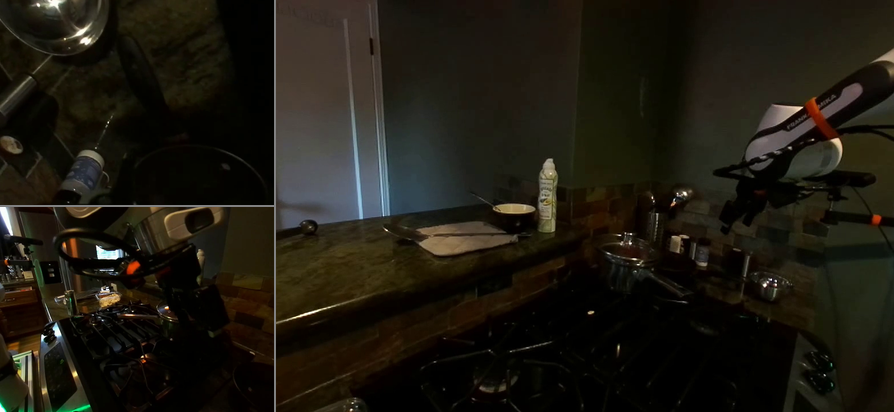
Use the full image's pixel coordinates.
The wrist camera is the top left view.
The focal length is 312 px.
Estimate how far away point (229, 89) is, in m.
0.383
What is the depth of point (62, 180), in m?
0.478
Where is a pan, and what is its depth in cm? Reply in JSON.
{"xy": [203, 192], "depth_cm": 50.4}
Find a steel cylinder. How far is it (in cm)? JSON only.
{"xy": [11, 100], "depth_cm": 38.4}
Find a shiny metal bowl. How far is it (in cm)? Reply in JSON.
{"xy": [53, 17], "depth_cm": 31.9}
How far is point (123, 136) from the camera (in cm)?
46.8
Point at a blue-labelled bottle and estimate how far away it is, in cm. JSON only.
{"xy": [83, 172], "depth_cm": 45.6}
